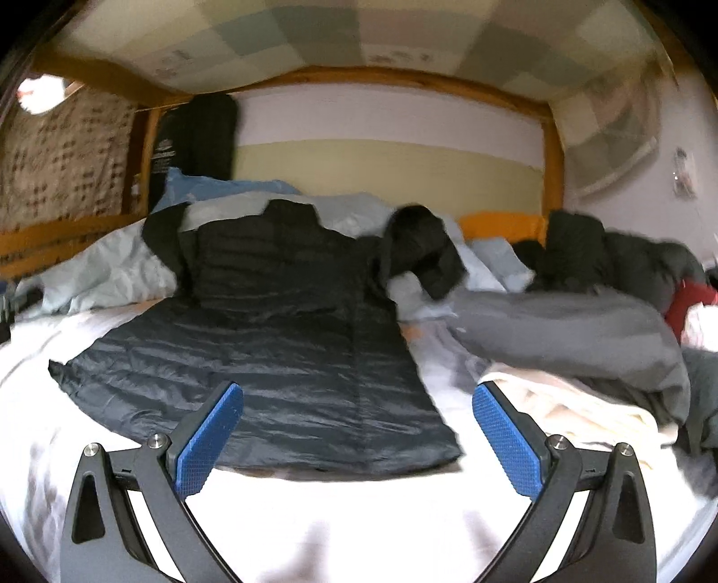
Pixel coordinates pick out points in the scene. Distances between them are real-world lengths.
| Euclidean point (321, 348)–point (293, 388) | 10.5 centimeters |
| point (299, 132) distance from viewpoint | 102.0 centimeters |
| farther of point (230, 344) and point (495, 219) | point (495, 219) |
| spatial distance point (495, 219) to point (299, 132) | 89.3 centimeters |
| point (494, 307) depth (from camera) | 30.1 centimeters |
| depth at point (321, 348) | 41.5 centimeters |
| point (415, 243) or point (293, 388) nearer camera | point (293, 388) |
